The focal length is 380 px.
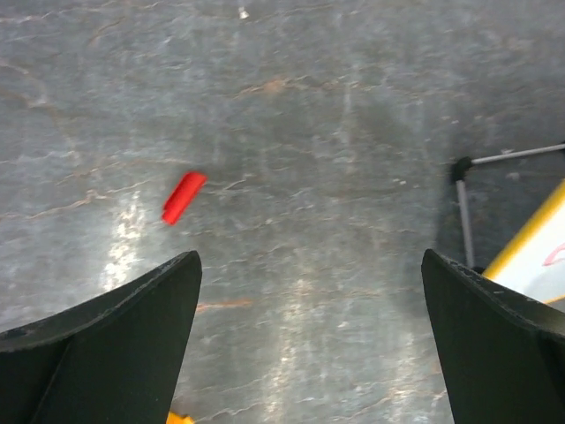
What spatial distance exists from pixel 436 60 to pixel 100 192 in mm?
293

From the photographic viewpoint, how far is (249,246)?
296 millimetres

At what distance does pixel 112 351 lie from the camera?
0.088 metres

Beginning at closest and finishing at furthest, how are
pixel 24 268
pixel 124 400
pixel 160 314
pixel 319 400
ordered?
1. pixel 124 400
2. pixel 160 314
3. pixel 24 268
4. pixel 319 400

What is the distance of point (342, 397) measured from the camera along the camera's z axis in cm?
31.7

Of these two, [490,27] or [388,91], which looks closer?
[388,91]

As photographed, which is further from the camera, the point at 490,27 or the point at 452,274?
the point at 490,27

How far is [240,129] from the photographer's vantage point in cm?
29.2

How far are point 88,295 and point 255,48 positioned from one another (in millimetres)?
214

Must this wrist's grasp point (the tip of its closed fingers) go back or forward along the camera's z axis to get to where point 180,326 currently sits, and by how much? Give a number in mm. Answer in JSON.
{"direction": "back", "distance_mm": 20}

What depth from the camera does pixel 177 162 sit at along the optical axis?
28.3 cm

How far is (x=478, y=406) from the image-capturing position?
0.311 feet

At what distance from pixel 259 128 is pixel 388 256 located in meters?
0.152

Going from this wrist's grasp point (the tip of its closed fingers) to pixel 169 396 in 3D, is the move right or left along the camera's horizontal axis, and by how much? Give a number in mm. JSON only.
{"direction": "left", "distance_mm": 46}

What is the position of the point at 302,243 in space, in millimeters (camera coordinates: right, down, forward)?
(16, 25, 305)

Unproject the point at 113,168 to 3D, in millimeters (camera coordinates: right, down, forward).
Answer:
(-116, -30, 274)

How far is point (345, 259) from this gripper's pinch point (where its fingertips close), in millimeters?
172

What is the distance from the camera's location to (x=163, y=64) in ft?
0.913

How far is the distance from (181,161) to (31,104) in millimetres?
98

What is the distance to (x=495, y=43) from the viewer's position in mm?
343

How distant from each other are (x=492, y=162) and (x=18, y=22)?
38.3 centimetres

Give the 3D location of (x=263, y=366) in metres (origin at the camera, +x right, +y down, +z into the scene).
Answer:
(-0.014, 0.121, 0.301)

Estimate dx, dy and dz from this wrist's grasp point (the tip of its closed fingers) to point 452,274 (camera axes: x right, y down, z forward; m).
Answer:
(0.041, 0.000, -0.035)

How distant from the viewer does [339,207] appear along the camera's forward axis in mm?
312

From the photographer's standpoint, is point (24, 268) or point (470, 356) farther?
point (24, 268)

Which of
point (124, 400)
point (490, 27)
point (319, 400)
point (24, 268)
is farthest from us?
point (490, 27)

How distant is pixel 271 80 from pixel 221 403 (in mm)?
250
